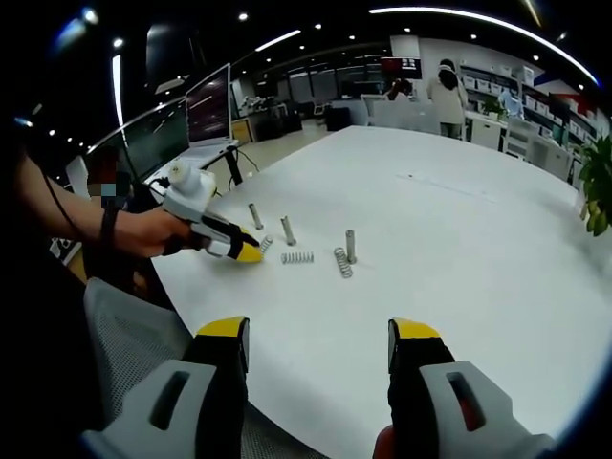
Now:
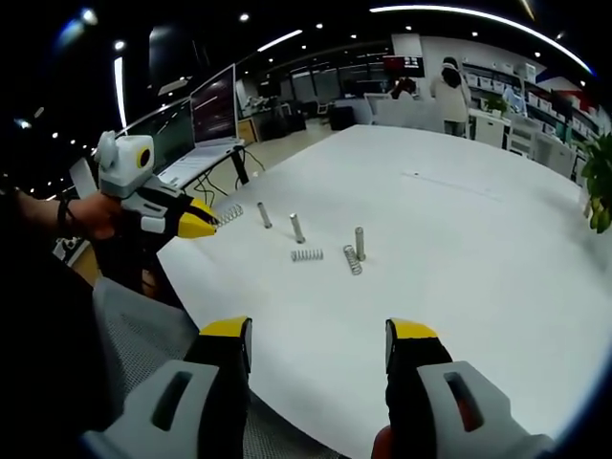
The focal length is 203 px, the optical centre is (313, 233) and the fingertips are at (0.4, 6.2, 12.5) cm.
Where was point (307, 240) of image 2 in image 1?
[298, 242]
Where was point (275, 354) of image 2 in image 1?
[273, 355]
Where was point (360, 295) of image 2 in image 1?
[353, 297]
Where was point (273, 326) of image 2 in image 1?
[267, 328]
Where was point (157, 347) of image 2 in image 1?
[147, 349]
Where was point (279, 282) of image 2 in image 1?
[270, 284]
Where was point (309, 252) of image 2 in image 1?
[299, 255]
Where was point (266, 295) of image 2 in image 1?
[258, 297]
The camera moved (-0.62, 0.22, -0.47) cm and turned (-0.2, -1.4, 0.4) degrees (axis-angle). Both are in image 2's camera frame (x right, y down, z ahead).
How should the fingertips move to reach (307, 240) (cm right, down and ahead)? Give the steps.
In image 1: (298, 242)
Lens distortion: small
With the camera's turn undone = (298, 242) rotated by (0.2, 1.4, -0.4) degrees = (303, 241)
Disparity in x = 303 - 307 = -4 px, too small to triangulate
Estimated depth ~ 36.8 cm
Right of the camera = (x - centre x) * depth / focal length = (307 - 313) * 36.8 / 203 = -1.1 cm
Down from the camera = (y - centre y) * depth / focal length = (240 - 233) * 36.8 / 203 = 1.3 cm
From the fingertips = (right, down, depth) - fingertips = (-1.1, 1.3, 36.8) - (0.4, 6.2, 12.5) = (-1.5, -4.9, 24.3) cm
Would closing now pinch that exact spot? no
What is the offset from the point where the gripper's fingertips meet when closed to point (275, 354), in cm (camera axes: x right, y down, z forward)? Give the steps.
In image 1: (273, 355)
Lens distortion: too large to triangulate
Estimated depth ~ 21.5 cm
Right of the camera ~ -4.6 cm
Down from the camera ~ 14.9 cm
From the fingertips = (right, down, depth) - fingertips = (-4.6, 14.9, 21.5) - (0.4, 6.2, 12.5) = (-5.0, 8.7, 9.0) cm
Would closing now pinch that exact spot? no
